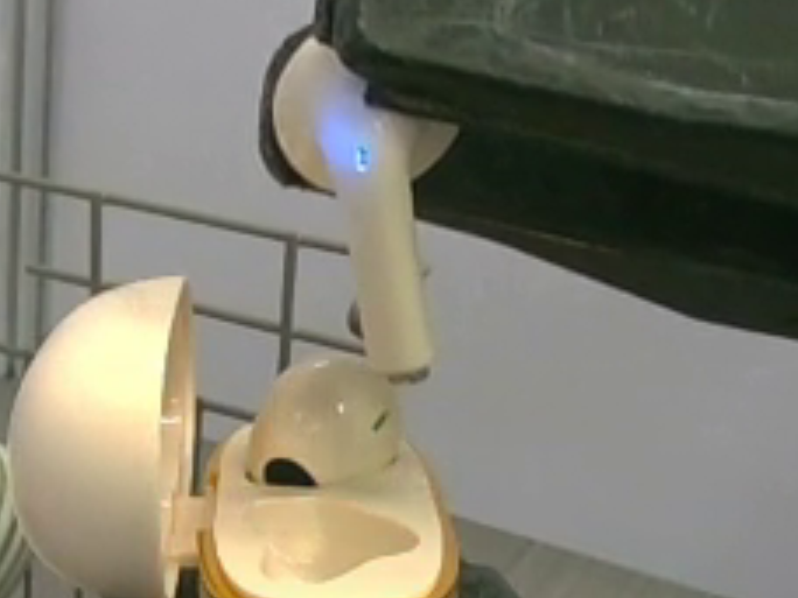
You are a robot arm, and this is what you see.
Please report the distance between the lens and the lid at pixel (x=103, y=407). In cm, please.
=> 11.1 centimeters
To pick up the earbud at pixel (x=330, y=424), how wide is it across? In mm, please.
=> 14 millimeters
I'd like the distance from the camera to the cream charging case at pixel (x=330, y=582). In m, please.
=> 0.113 meters
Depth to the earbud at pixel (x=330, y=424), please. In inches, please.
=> 5.0 inches
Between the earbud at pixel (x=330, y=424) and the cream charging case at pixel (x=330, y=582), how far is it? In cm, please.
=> 1.9 centimeters
